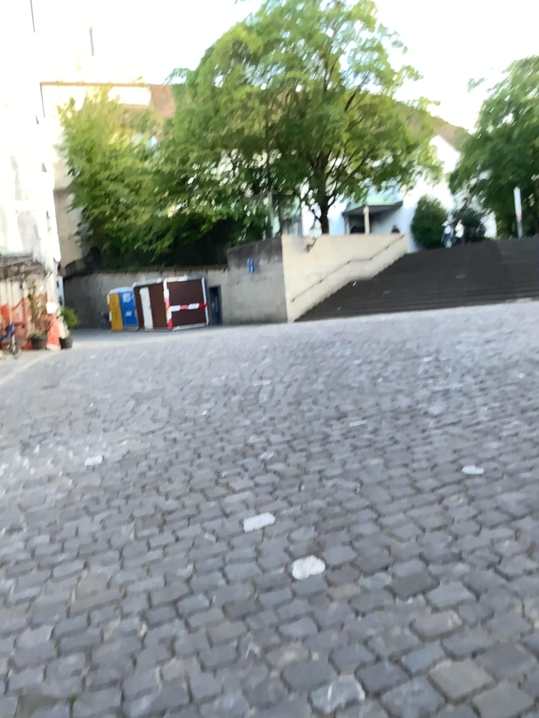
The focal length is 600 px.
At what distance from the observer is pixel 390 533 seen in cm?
277

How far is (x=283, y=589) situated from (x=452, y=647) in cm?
72

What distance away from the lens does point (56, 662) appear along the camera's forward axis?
212cm

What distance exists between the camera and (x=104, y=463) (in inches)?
186

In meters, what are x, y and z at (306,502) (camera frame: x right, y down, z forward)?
(0.21, 0.83, 3.28)

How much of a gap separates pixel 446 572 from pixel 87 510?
2.21m

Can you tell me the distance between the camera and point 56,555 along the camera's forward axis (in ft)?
9.89

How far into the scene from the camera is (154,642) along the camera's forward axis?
7.11 feet

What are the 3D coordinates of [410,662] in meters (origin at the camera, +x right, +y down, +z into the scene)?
(0.45, 0.98, 1.88)

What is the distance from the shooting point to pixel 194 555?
2814 millimetres

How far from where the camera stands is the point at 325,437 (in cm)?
454

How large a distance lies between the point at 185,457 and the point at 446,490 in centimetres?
203

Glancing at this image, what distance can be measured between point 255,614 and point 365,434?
2398mm

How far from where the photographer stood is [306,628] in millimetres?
2131

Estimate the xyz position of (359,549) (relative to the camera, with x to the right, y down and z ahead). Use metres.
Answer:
(0.40, 0.88, 2.65)

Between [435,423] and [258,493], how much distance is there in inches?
68.0

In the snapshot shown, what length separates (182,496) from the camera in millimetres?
3617
